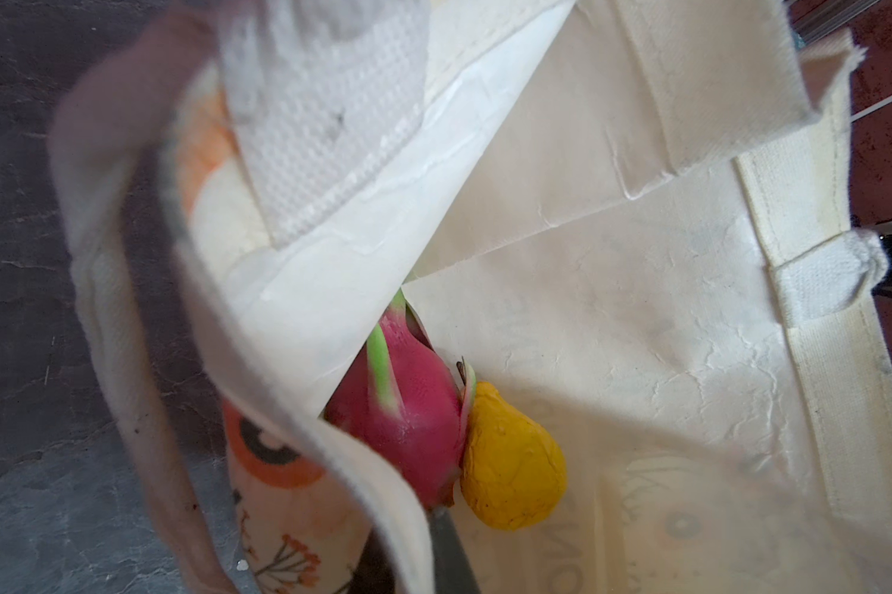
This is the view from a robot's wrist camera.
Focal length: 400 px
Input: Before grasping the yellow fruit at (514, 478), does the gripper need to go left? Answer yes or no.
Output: No.
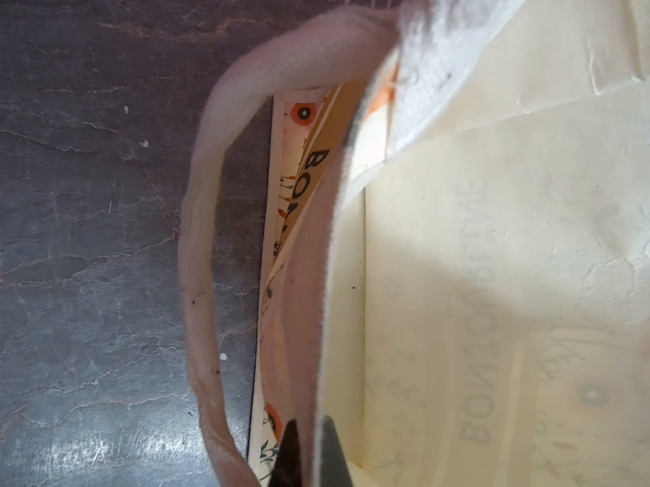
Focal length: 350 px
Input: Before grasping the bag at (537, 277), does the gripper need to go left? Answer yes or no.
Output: No.
